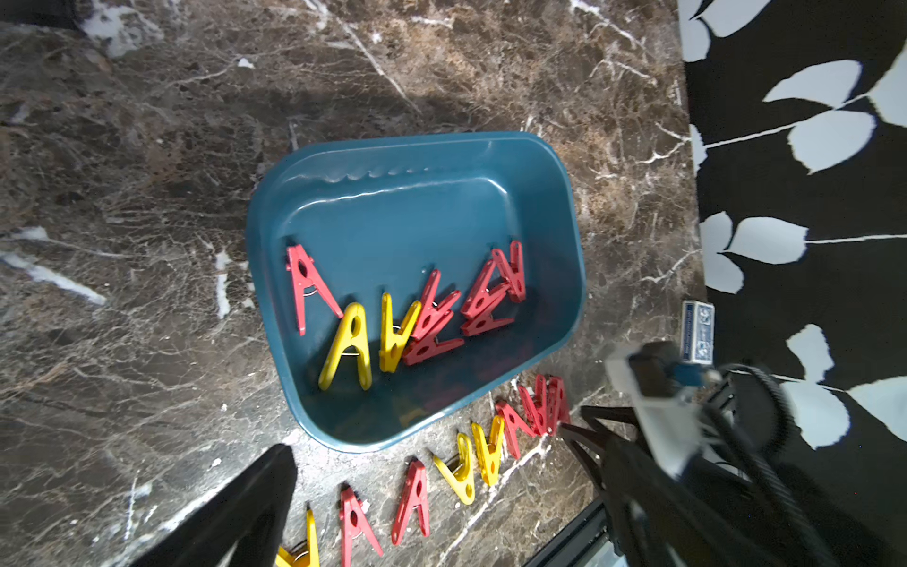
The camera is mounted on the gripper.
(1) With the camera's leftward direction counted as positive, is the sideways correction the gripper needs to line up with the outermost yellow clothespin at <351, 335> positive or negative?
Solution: positive
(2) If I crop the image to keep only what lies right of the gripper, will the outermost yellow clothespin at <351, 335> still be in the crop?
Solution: no
